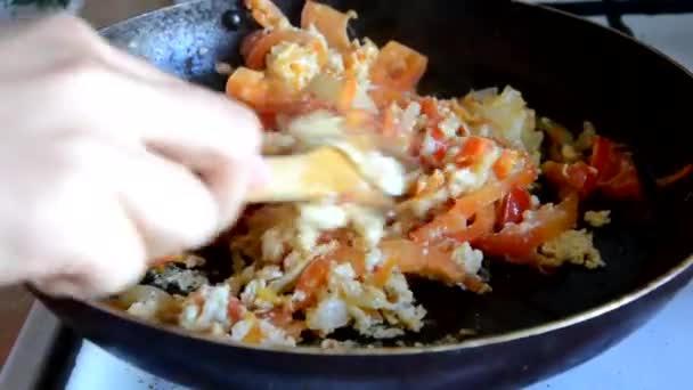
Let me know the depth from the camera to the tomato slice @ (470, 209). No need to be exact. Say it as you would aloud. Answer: seventy-one centimetres
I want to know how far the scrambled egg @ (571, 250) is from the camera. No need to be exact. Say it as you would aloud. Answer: seventy centimetres
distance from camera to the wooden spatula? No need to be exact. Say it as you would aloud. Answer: sixty-nine centimetres
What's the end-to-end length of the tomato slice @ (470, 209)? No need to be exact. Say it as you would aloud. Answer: six centimetres
